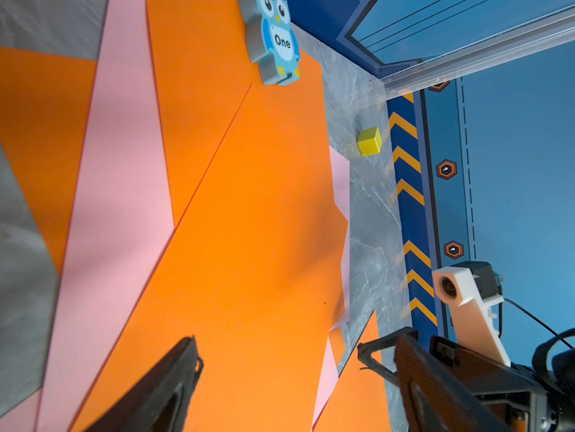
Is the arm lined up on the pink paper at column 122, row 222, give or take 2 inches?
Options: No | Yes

No

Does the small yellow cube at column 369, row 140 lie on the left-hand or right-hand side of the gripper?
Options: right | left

right

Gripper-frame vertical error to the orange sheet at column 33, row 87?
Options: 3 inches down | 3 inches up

3 inches up

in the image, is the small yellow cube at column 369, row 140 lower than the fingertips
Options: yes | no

no

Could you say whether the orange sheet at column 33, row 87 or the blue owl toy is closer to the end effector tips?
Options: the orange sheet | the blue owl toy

the orange sheet

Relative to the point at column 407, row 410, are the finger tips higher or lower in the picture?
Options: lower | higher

higher

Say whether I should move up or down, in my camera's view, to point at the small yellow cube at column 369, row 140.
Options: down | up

up

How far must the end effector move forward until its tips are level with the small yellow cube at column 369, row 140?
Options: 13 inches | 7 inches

13 inches

